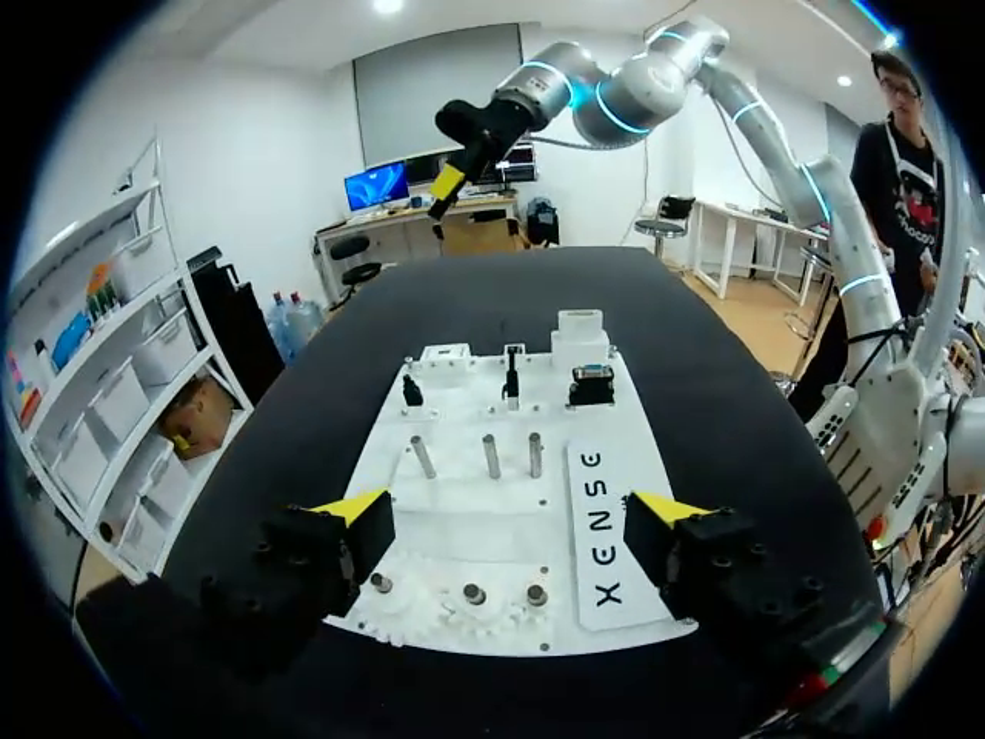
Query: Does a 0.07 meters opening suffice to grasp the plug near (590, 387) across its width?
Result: yes
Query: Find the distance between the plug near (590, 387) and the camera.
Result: 26.7 centimeters
